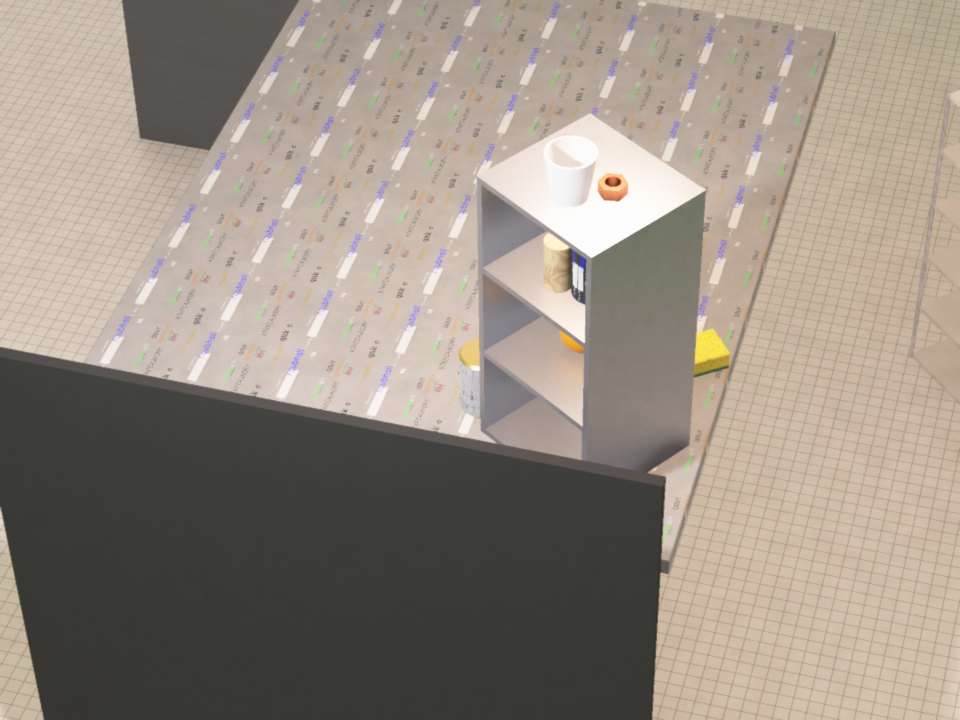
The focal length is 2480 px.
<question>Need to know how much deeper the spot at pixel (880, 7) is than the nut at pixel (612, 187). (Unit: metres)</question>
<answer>2.54 meters</answer>
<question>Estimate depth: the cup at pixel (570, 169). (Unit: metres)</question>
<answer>3.46 meters</answer>
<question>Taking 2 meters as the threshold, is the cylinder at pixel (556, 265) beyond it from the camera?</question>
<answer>yes</answer>
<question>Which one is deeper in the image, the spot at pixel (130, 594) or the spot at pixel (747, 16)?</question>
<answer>the spot at pixel (747, 16)</answer>
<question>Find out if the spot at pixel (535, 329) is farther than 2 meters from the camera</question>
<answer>yes</answer>
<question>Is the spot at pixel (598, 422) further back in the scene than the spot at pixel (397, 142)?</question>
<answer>no</answer>
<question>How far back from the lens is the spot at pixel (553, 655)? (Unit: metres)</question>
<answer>3.71 meters</answer>
